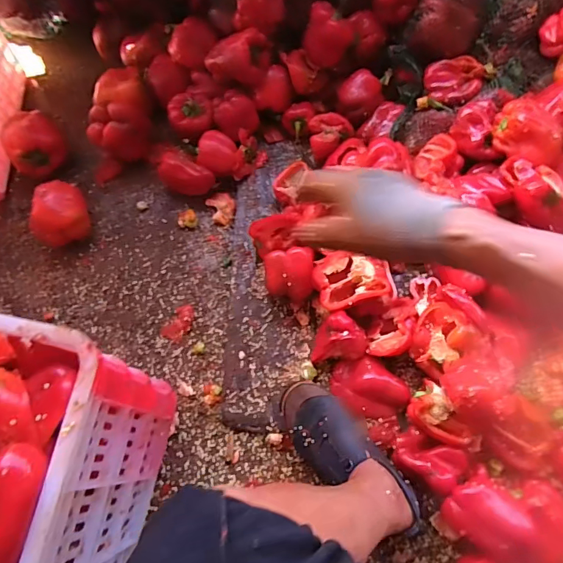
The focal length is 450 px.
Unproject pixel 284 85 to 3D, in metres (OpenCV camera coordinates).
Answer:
(0.005, -0.341, 0.781)

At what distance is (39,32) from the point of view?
0.877 metres

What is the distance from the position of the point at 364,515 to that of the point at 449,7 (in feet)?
2.488

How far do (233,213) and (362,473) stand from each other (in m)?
0.464

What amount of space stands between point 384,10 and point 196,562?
824 millimetres

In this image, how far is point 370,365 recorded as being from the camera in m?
0.647

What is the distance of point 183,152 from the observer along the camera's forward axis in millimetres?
784

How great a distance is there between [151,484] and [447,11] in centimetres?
84.8

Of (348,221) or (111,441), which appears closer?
(348,221)

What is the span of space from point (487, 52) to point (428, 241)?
2.076 feet

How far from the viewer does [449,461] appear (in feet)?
1.954

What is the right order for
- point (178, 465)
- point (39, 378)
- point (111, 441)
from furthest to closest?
point (178, 465) → point (111, 441) → point (39, 378)

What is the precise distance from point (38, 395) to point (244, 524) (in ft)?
0.863

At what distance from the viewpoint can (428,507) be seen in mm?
607

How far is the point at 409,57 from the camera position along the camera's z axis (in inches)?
29.82

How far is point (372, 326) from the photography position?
0.677 m

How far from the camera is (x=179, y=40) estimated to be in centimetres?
79.0

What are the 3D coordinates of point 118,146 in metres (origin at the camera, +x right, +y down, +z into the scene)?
(-0.283, -0.234, 0.778)

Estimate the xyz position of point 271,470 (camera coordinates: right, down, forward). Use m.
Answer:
(-0.014, 0.269, 0.639)

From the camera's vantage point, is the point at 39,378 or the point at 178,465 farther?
the point at 178,465

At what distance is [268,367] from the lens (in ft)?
2.221

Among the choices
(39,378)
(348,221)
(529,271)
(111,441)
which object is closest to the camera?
(529,271)

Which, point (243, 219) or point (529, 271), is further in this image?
point (243, 219)
